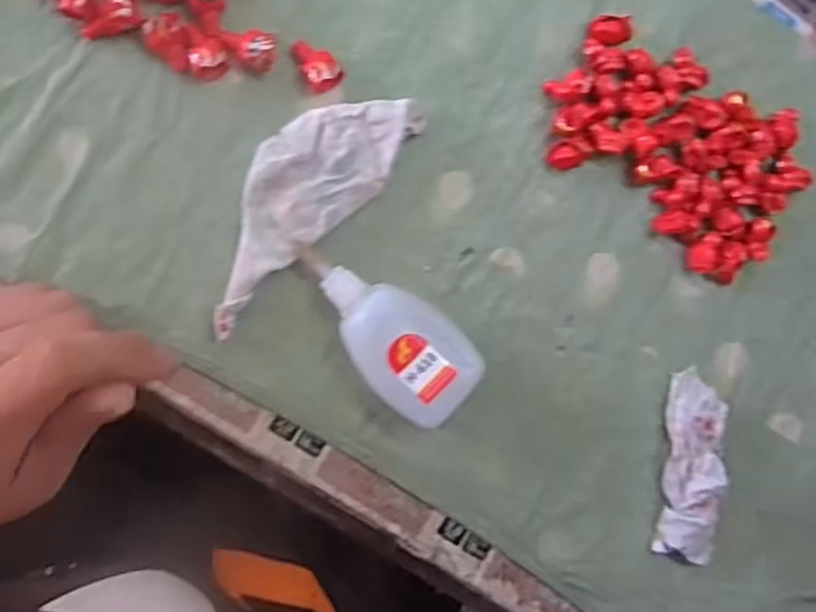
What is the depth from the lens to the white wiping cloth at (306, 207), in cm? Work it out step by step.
Edges: (213, 320), (420, 124)
Physical span parallel to the image plane ≈ 12.9 cm
Apparent span = √((420 - 213)² + (320 - 124)²) = 285 px
Focal length ≈ 710 px
Distance = focal length · physical span / apparent span = 710 · 12.9 / 285 = 32.1 cm
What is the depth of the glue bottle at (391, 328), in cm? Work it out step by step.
Edges: (303, 250), (459, 407)
Physical span parallel to the image plane ≈ 9.9 cm
Apparent span = √((459 - 303)² + (407 - 250)²) = 221 px
Distance = focal length · physical span / apparent span = 710 · 9.9 / 221 = 31.8 cm
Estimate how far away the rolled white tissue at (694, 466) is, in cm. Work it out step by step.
Edges: (700, 374), (682, 563)
Physical span parallel to the image plane ≈ 9.0 cm
Apparent span = √((700 - 682)² + (563 - 374)²) = 190 px
Distance = focal length · physical span / apparent span = 710 · 9.0 / 190 = 33.6 cm
